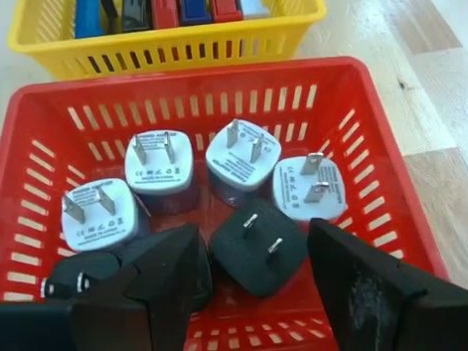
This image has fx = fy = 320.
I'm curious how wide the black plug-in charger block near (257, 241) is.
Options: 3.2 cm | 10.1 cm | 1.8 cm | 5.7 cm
3.2 cm
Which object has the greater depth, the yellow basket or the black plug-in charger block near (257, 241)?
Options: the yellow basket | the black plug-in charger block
the yellow basket
